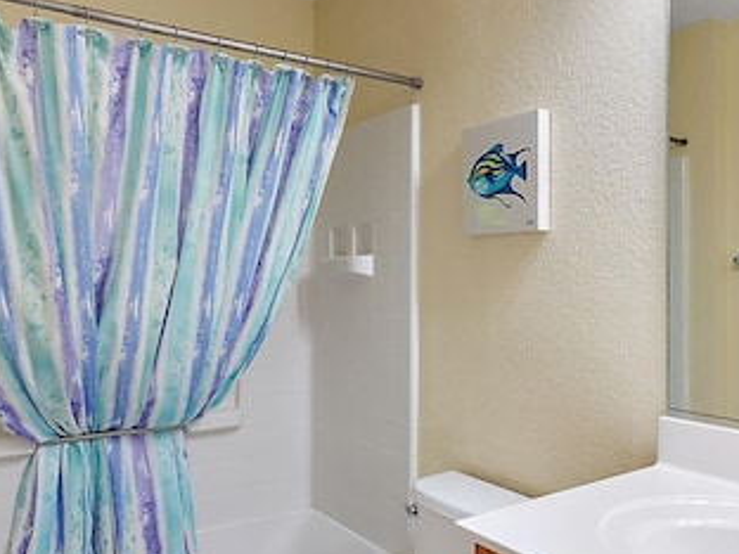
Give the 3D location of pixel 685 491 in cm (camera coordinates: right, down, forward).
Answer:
(59, 40, 112)

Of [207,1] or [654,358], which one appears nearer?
[654,358]

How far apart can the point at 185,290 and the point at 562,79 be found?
115 cm

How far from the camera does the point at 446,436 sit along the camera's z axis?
195 centimetres

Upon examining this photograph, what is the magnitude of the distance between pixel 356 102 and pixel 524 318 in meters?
1.21

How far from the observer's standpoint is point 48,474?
1.84 metres

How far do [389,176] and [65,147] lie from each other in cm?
98

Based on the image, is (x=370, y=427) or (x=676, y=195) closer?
(x=676, y=195)

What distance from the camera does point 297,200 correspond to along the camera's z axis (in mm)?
1916

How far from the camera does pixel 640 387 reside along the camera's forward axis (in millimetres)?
1335

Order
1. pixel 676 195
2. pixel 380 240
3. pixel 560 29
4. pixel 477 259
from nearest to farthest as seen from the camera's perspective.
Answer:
1. pixel 676 195
2. pixel 560 29
3. pixel 477 259
4. pixel 380 240

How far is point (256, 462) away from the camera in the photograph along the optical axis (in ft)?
8.49

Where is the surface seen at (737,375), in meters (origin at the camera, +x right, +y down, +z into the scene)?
(0.73, 0.19, 1.18)

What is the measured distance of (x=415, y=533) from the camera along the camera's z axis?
1767 mm

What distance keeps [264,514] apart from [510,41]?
198 centimetres

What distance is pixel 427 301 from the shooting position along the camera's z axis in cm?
203

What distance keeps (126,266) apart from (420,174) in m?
0.91

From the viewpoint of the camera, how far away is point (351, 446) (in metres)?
2.42

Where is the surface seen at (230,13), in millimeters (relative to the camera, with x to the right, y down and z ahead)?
(-518, -1024, 2558)

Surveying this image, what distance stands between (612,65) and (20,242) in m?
1.47

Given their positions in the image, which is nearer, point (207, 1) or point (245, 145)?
point (245, 145)

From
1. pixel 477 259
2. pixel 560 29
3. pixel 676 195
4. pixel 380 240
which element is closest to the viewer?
pixel 676 195

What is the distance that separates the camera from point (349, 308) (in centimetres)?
245
